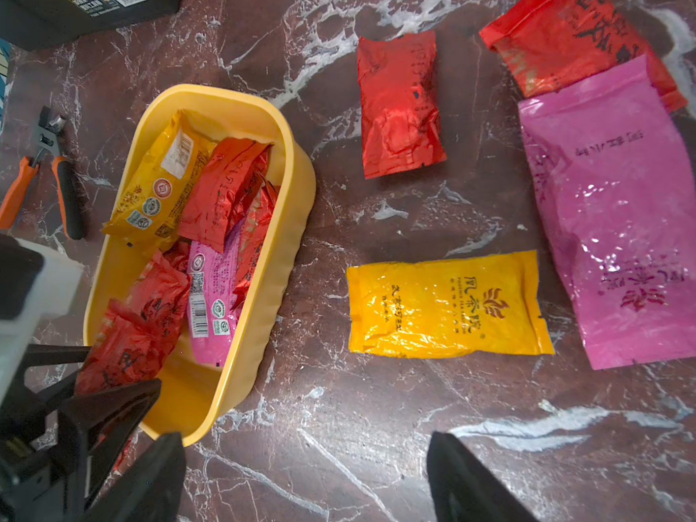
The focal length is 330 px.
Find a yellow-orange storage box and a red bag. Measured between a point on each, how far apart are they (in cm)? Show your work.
Yellow-orange storage box: pixel (284, 255), depth ≈ 24.6 cm
Red bag: pixel (399, 105), depth ≈ 21.8 cm
Gap across the image ≈ 12.0 cm
Depth gap = 24.6 − 21.8 = 2.8 cm
Straight-line distance = √(gap across the image² + depth gap²) = √(12.0² + 2.8²) = 12.3 cm
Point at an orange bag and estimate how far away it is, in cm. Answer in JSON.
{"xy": [445, 305], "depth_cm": 19.5}
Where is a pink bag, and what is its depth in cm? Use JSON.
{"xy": [622, 214], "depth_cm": 16.0}
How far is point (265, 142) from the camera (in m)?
0.295
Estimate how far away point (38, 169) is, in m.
0.482
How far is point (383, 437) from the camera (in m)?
0.238
